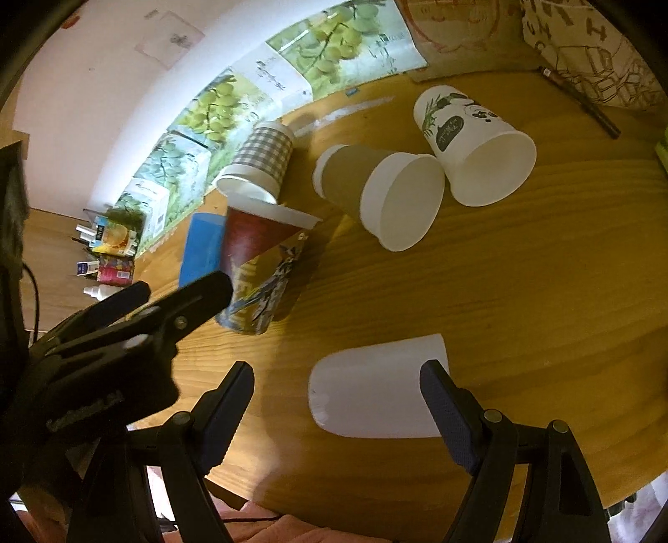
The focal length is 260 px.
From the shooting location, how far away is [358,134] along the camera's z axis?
0.759 feet

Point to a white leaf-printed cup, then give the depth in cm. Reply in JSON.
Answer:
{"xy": [476, 146], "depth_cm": 11.6}

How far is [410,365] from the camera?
14.2cm

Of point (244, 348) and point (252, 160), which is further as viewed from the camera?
point (244, 348)

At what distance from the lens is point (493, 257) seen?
0.543 feet

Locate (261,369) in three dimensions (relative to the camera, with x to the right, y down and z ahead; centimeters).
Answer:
(-8.0, 7.9, 25.4)

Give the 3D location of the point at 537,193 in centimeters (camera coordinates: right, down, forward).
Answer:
(16.2, -8.1, 14.9)

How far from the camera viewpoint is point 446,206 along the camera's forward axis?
18.6cm

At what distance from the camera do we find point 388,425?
13.9 cm

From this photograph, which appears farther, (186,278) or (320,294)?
(186,278)

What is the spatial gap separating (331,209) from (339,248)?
4.1cm

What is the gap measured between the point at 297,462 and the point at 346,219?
24.7 centimetres

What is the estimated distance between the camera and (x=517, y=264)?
15.7cm

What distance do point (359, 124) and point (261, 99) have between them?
0.574 ft

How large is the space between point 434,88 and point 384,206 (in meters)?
0.119

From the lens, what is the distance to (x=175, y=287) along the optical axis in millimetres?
364

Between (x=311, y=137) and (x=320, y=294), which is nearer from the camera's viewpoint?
(x=320, y=294)

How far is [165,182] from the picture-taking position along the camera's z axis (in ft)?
1.335

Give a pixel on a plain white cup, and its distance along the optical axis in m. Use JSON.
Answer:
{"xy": [376, 389], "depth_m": 0.145}
